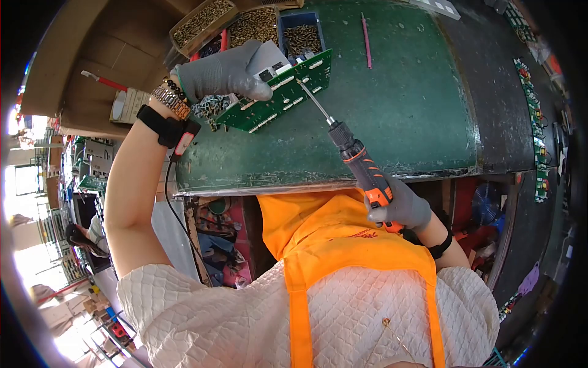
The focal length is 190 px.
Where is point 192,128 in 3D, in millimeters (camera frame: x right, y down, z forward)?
(-153, -73, 247)

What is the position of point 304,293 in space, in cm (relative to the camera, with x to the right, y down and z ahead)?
(1.2, 13.4, 18.7)

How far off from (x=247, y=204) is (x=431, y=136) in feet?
2.52

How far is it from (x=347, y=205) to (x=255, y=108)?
343mm

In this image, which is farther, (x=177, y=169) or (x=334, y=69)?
(x=177, y=169)

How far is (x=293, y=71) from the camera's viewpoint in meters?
0.23

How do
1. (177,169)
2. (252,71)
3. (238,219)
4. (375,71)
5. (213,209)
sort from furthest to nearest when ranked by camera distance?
(238,219) → (213,209) → (177,169) → (375,71) → (252,71)

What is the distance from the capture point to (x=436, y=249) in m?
0.27

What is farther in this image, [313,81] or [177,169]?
[177,169]

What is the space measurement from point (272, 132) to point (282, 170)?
0.274 feet

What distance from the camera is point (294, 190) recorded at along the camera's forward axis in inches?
15.52

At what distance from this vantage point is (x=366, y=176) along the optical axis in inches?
10.87

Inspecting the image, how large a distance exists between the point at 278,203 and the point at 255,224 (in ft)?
1.35

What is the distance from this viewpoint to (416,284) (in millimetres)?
180

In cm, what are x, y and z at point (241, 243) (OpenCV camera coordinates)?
(-25.6, 32.3, 85.5)

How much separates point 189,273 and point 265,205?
1.087 feet

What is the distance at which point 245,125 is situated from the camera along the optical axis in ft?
1.05

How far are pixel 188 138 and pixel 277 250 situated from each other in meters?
0.40

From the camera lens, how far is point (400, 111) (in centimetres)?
34.1

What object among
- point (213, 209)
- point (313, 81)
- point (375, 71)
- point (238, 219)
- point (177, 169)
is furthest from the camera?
point (238, 219)

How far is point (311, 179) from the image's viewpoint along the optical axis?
0.38 m

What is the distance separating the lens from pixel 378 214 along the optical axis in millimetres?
267
